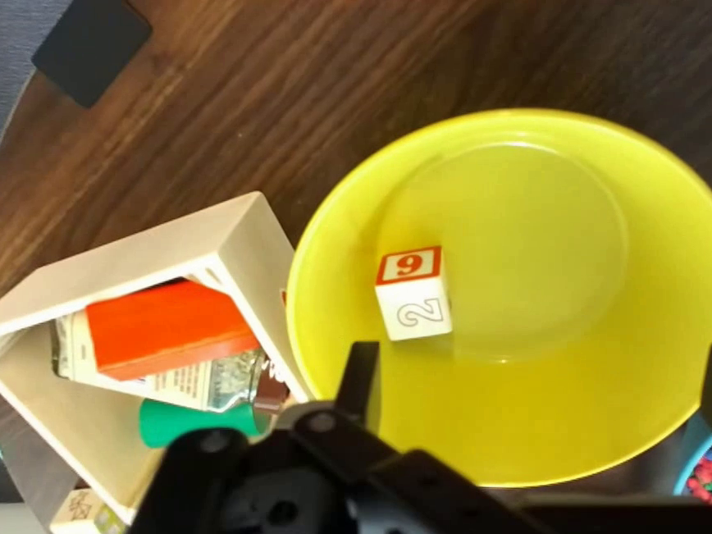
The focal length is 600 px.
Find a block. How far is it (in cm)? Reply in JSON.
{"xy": [410, 277], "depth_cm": 26.2}
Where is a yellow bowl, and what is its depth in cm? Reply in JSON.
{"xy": [577, 224], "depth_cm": 27.4}
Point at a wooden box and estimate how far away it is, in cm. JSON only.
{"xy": [224, 244], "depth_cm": 23.4}
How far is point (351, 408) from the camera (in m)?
0.124
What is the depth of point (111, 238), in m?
0.297
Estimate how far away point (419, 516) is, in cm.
8.3
